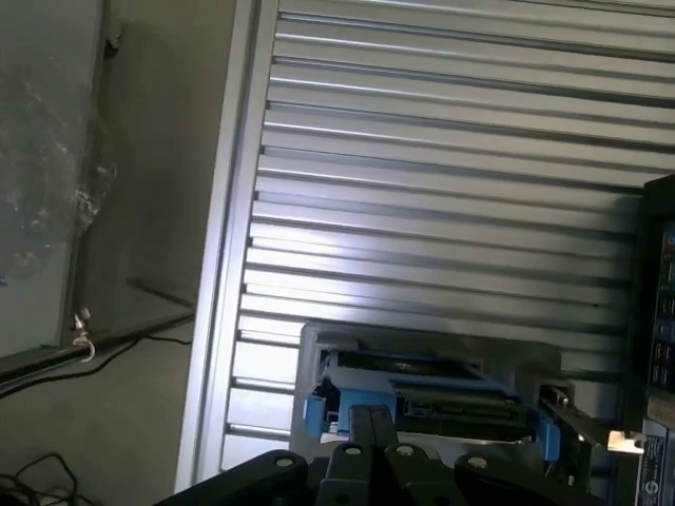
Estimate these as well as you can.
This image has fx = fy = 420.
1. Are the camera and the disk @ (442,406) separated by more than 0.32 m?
No
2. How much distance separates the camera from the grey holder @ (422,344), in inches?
13.6 in
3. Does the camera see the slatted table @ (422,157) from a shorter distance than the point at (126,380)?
Yes
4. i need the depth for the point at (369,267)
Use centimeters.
35.1 cm
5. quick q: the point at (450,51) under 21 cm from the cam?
No
